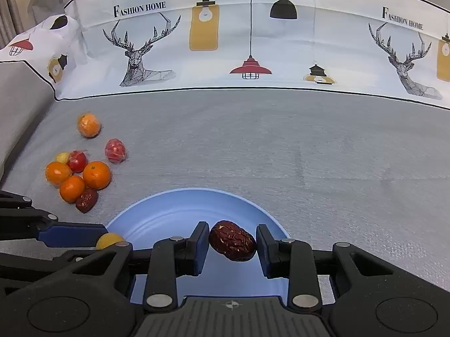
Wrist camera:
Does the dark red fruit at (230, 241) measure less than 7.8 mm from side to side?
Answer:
No
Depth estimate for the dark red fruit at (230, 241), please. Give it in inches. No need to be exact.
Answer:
5
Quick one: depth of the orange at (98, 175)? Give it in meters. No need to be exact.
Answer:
0.28
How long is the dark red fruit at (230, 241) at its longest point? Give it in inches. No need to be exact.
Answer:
1
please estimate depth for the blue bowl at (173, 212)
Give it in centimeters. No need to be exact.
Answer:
25
